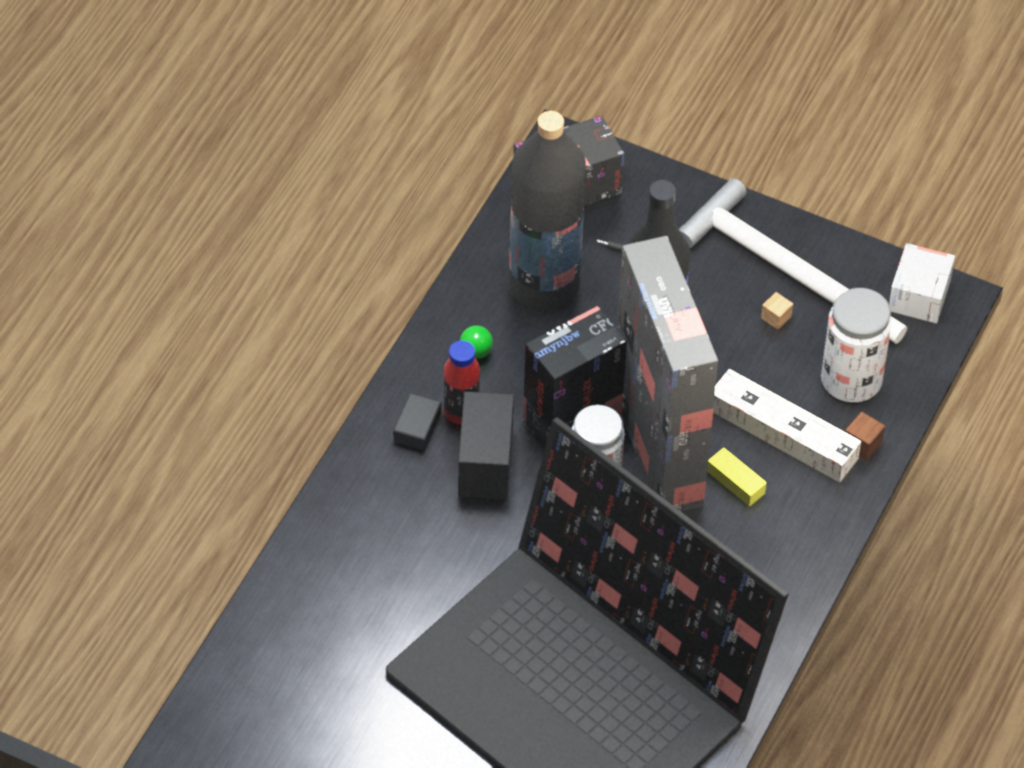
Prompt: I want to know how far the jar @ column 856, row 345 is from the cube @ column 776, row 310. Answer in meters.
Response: 0.2 m

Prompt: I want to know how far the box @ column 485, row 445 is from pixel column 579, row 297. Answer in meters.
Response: 0.3 m

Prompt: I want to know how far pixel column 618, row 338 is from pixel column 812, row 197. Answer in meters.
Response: 1.3 m

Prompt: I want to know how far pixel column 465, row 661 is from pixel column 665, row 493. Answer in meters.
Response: 0.3 m

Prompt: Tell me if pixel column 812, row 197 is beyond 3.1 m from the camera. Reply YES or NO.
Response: YES

